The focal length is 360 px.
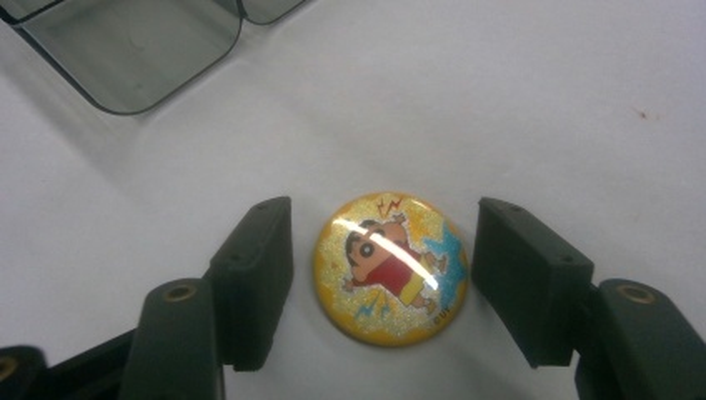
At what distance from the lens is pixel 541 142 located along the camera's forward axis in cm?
12.9

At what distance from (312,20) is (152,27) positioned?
65 mm

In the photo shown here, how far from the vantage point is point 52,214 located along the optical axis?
11.6cm

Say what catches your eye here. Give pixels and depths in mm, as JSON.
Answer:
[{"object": "round yellow badge", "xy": [388, 269], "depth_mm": 104}]

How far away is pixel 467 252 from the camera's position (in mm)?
112

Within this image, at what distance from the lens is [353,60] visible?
144 millimetres

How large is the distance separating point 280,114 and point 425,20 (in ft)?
0.25

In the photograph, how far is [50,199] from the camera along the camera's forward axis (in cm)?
11.8

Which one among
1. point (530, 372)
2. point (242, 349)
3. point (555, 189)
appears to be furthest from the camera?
point (555, 189)

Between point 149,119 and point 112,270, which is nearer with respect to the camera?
point 112,270

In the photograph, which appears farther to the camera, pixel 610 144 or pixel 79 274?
pixel 610 144

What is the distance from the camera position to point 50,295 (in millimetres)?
106

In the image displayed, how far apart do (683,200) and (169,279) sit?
0.550 ft

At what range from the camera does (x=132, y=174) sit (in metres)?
0.12

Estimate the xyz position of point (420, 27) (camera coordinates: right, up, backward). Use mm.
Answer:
(29, 73, -152)

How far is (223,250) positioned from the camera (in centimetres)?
6.9

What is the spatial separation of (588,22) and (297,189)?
0.14 metres

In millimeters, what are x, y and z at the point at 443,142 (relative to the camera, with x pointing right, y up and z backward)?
(32, 20, -129)
